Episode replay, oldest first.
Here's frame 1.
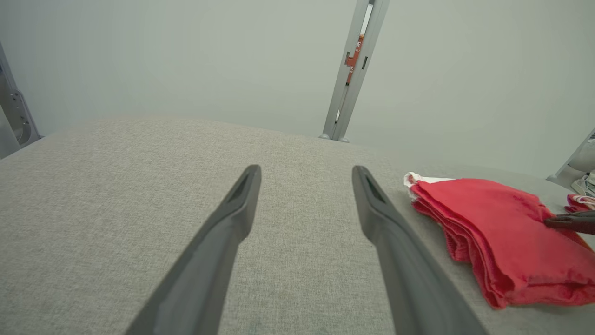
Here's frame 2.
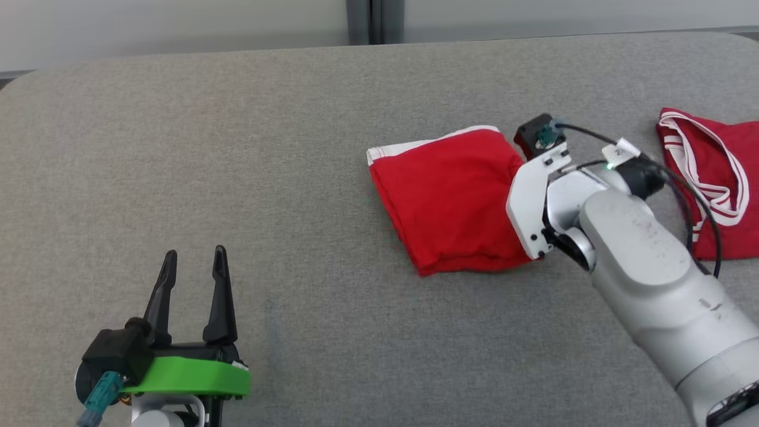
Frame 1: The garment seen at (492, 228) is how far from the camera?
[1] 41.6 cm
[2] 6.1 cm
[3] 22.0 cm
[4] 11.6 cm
3
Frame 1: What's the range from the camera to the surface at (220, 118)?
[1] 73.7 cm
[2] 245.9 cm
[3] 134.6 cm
1
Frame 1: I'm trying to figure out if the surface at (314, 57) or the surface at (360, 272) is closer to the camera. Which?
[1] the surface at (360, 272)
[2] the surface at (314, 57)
1
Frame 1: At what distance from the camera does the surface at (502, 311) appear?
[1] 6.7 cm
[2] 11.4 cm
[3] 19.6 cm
3
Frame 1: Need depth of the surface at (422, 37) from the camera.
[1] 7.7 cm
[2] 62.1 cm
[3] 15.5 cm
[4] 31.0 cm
2
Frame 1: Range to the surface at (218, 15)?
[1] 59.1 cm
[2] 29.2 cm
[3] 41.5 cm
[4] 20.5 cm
1
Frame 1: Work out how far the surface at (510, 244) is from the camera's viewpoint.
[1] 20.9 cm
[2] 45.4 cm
1
